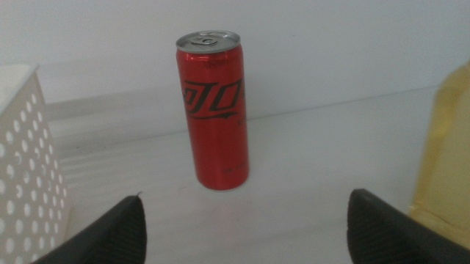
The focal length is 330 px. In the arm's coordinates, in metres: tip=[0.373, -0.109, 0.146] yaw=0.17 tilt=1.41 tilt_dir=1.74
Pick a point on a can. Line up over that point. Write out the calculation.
Can: pixel (214, 110)
Where the gripper would land: below the image
Offset right in the image: about -0.021 m
Offset up in the image: about 0.157 m
Image right, in the arm's axes = (cos(yaw), sin(yaw)) = (cos(0.17), sin(0.17)) = (0.986, 0.169)
Image up, in the arm's axes = (-sin(yaw), cos(yaw)) = (-0.169, 0.986)
Move = offset right * image right + offset up * image up = -0.021 * (0.986, 0.169) + 0.157 * (-0.169, 0.986) = (-0.047, 0.151) m
Goal = tip + move = (0.373, -0.109) + (-0.047, 0.151) = (0.326, 0.042) m
Distance to move = sqrt((-0.047)^2 + 0.151^2) = 0.158 m
Lined up before moving (within 0.02 m)? 0.158 >= 0.02, so no
